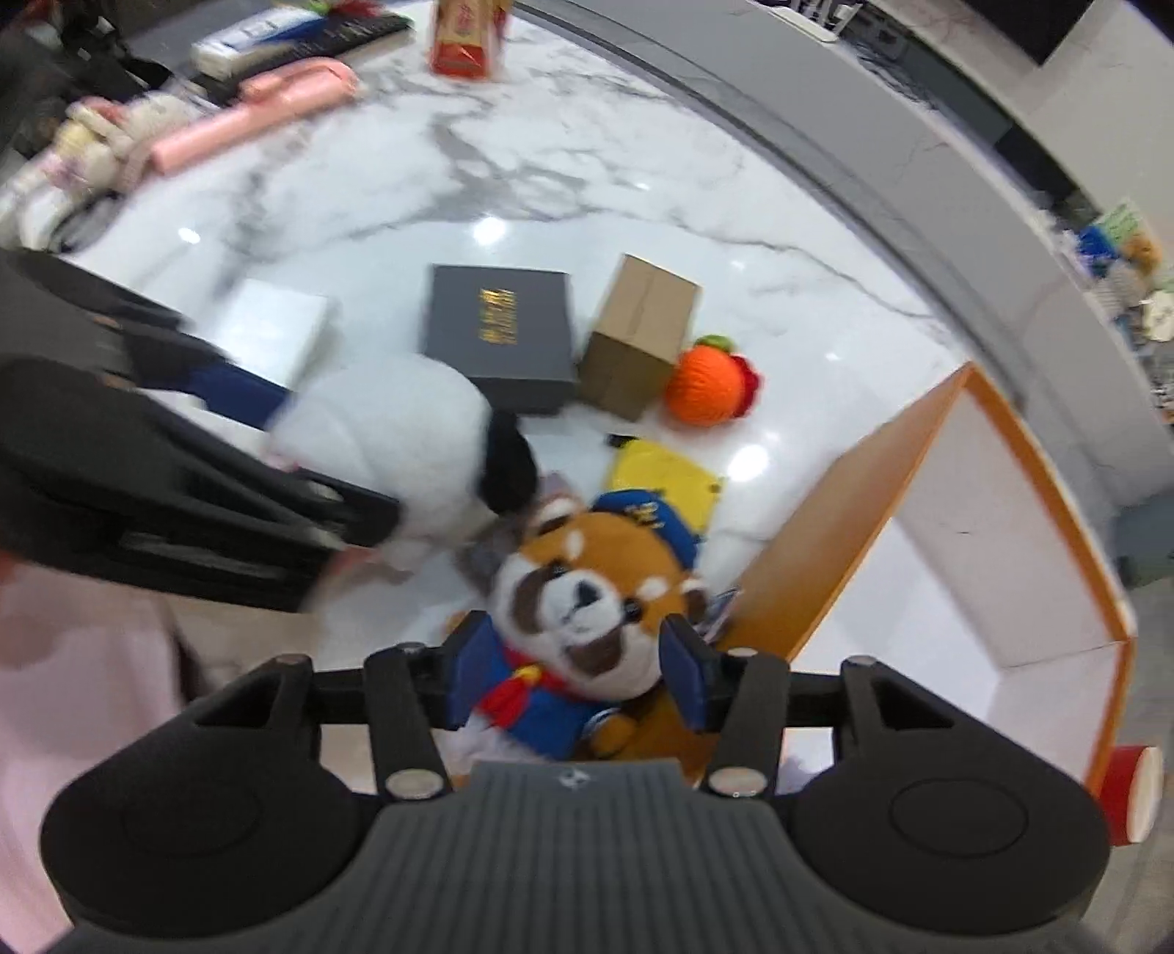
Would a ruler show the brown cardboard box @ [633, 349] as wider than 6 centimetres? No.
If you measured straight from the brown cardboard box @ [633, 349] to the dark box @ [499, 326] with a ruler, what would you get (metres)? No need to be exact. 0.06 metres.
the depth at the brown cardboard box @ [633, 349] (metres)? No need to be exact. 0.22 metres.
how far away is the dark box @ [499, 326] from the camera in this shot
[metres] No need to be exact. 0.23 metres.
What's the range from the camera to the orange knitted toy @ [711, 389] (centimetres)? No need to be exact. 25 centimetres.
